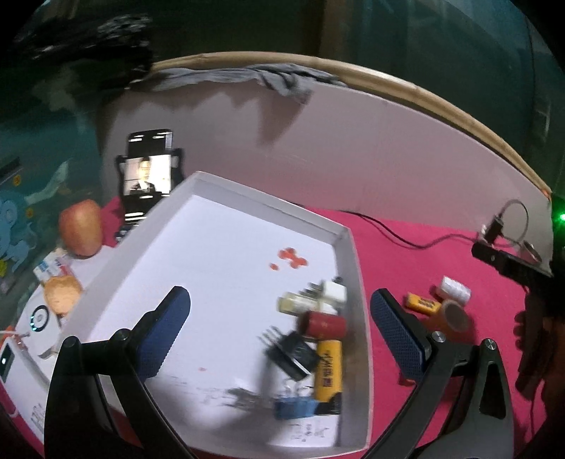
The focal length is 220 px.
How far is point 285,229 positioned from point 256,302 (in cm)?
14.7

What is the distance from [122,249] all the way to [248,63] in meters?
0.358

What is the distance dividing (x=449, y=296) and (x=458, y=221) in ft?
1.112

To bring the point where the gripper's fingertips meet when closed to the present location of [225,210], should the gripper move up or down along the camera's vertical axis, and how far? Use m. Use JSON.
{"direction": "up", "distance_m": 0.066}

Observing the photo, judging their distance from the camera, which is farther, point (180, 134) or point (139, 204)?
point (180, 134)

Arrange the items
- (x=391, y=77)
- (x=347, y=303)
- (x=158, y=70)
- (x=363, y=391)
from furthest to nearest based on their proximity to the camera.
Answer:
(x=391, y=77) → (x=158, y=70) → (x=347, y=303) → (x=363, y=391)

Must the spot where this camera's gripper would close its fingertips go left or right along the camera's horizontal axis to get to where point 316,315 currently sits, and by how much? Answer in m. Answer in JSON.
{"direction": "right", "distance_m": 0.036}

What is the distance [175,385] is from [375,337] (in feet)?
0.728

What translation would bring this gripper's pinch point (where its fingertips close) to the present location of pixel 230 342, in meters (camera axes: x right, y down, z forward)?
(-0.045, 0.068, 0.048)

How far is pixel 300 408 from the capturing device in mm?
138

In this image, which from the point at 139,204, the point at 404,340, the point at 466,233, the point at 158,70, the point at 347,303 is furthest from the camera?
the point at 466,233

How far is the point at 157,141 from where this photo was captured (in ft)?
0.900

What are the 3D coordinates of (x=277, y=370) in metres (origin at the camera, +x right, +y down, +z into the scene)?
(-0.002, 0.127, 0.170)

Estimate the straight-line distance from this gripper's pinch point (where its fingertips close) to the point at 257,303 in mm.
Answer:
105

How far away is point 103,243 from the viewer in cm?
27.1

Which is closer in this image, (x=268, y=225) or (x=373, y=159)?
(x=268, y=225)

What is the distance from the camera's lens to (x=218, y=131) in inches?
14.15

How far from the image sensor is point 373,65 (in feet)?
1.394

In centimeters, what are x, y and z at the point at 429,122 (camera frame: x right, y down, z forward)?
(30.8, -22.4, 32.7)

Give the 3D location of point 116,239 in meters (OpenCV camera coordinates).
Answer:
(-0.229, 0.011, 0.242)

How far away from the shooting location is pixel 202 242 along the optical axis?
0.263 m

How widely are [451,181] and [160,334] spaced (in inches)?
23.18

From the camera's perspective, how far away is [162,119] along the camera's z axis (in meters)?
0.337

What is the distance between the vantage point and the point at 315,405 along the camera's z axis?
14.3cm

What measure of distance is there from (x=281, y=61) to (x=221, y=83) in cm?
11.5

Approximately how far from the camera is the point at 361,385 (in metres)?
0.152

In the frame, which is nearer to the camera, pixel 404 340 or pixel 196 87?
pixel 404 340
